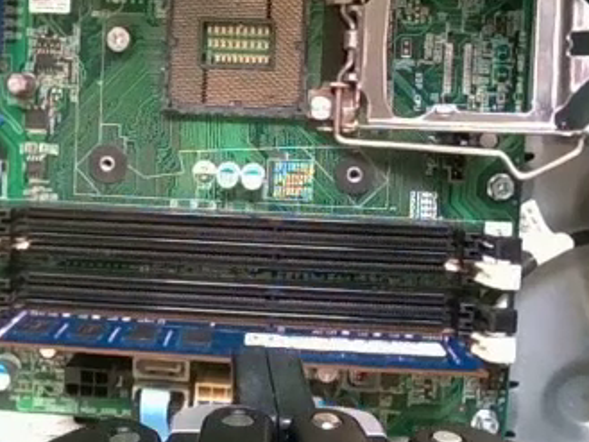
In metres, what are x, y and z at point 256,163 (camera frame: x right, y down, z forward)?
(-0.012, -0.017, 0.213)

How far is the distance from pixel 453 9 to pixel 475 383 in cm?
11.4

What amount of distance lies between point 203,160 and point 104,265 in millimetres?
44

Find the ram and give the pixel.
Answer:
[233, 335]

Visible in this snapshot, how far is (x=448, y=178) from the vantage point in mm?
216

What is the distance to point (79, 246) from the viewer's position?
21.1cm

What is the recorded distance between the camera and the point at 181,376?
216mm

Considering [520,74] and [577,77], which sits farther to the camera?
[520,74]

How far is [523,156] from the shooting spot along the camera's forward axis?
21.8 cm

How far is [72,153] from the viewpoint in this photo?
0.21 metres

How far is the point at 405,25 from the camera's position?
8.30 inches

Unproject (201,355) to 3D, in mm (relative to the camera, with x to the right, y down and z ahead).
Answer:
(-25, 35, 188)

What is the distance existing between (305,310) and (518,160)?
78 millimetres

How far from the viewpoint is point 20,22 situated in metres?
0.20

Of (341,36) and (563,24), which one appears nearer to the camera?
(563,24)

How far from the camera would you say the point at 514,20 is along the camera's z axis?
0.694ft

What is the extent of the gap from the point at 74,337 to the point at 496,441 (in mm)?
117
